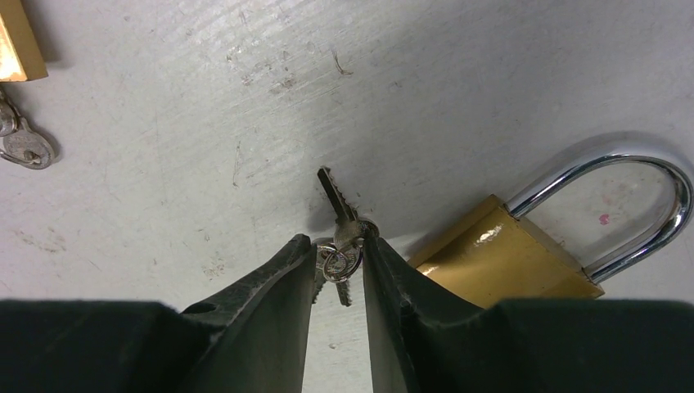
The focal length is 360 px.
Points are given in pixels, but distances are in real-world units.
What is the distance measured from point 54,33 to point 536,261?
0.620ft

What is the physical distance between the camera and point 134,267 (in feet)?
0.599

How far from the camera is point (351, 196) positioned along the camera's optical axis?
14.5 cm

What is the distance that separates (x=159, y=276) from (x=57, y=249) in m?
0.053

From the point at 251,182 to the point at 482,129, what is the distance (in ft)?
0.299

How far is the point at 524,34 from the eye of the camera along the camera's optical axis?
10.6 cm

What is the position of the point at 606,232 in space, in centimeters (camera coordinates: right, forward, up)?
(10.7, 14.3, -1.5)

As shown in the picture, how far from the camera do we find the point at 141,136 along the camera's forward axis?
0.138 metres

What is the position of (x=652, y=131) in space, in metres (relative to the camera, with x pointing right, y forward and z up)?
(0.104, 0.118, 0.022)

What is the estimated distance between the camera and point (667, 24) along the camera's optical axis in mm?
101

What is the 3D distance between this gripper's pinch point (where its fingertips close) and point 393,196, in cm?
3.0

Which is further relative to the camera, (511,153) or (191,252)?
(191,252)

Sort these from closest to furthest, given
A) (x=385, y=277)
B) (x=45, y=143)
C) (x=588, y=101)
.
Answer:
1. (x=385, y=277)
2. (x=588, y=101)
3. (x=45, y=143)

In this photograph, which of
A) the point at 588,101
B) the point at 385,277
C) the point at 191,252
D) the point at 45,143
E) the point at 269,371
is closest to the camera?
the point at 269,371

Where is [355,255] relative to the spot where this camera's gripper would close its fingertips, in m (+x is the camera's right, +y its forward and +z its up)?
(0.008, 0.012, -0.009)

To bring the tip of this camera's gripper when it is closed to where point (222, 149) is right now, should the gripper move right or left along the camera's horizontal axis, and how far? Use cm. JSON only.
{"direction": "left", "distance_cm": 4.5}

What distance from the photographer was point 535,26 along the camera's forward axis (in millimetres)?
105

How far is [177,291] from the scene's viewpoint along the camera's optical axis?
0.190 metres

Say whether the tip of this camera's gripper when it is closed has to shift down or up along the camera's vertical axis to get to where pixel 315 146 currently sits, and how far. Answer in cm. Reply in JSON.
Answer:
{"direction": "up", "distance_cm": 3.7}

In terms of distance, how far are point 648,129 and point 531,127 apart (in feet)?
0.124

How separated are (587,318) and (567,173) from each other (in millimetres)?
110

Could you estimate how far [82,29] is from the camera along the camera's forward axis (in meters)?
0.117

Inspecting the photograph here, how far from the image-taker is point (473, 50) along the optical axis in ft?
0.361

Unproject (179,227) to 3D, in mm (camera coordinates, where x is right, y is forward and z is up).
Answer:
(-76, 164, -14)

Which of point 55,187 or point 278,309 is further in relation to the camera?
point 55,187

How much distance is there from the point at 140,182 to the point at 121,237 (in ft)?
0.128
